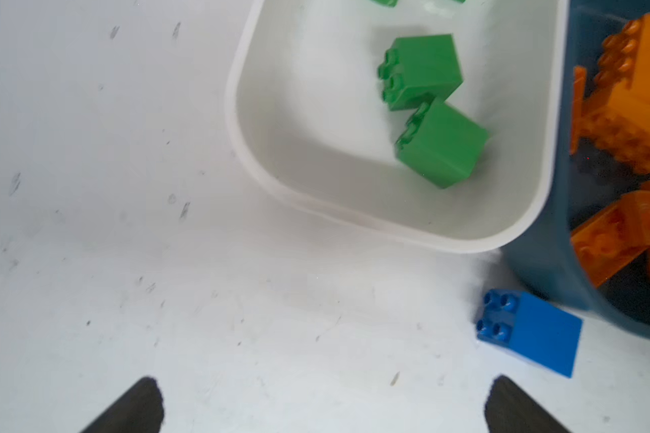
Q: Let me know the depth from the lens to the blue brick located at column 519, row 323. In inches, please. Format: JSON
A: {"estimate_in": 7.4}
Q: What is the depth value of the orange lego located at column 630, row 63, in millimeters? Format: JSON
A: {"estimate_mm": 233}
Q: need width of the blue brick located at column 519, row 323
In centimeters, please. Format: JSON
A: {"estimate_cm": 3.1}
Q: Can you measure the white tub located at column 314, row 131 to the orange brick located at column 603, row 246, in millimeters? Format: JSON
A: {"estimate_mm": 203}
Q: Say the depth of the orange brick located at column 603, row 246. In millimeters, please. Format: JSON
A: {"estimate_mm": 224}
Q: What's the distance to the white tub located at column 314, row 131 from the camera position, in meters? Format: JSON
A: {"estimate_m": 0.226}
